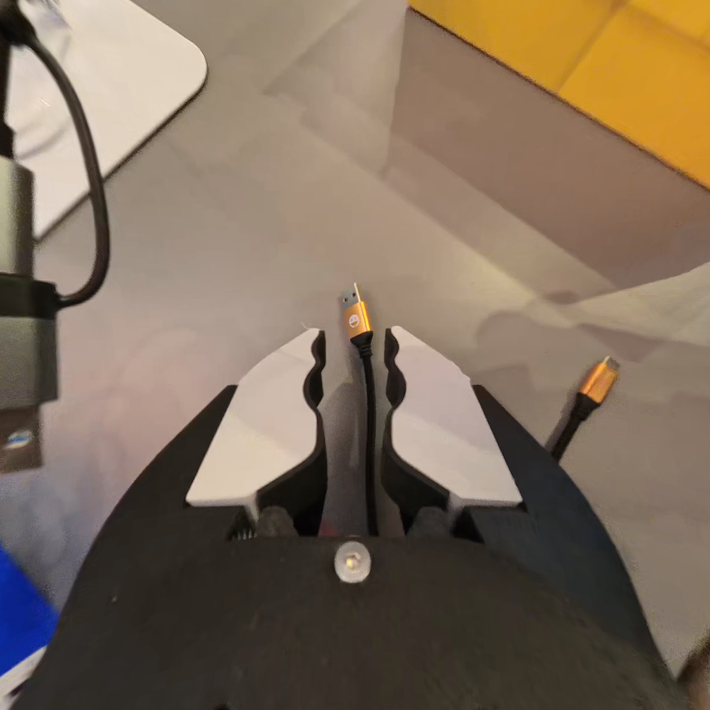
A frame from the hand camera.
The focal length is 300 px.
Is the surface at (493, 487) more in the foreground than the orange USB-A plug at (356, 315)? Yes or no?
yes

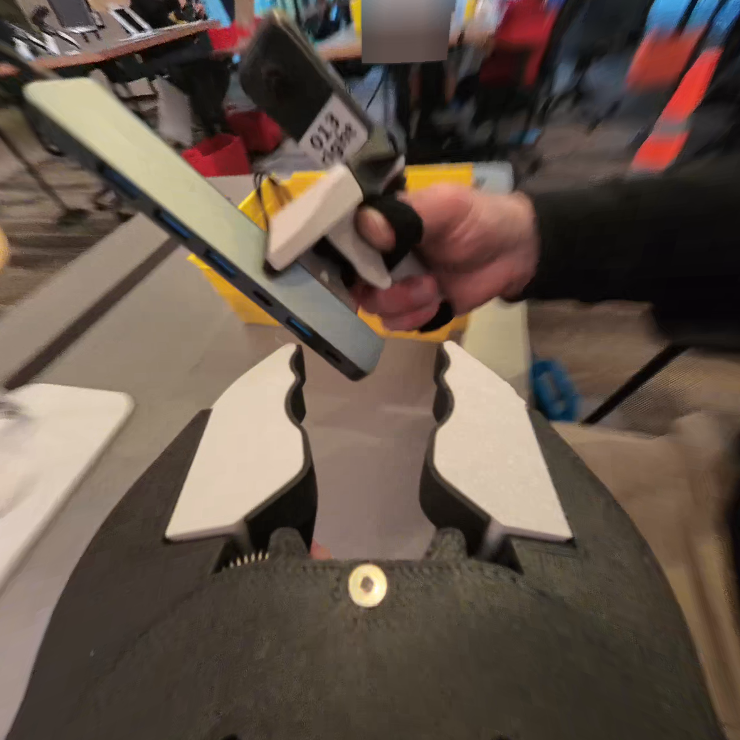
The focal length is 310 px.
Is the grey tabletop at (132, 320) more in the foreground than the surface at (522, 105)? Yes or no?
yes

